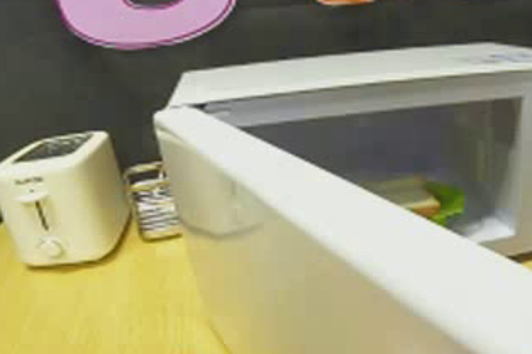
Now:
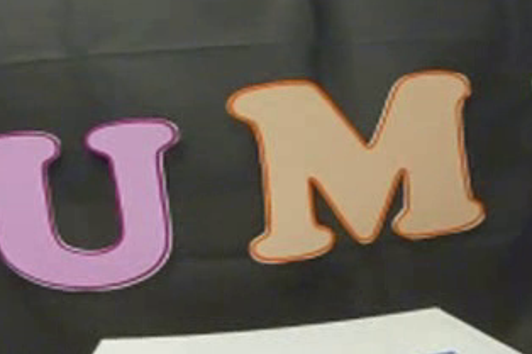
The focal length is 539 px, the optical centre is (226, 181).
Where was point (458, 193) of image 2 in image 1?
out of view
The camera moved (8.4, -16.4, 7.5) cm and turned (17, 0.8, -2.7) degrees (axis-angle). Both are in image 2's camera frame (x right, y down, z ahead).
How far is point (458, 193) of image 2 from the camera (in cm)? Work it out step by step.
In image 1: out of view, so can't triangulate
Depth ~ 75.5 cm
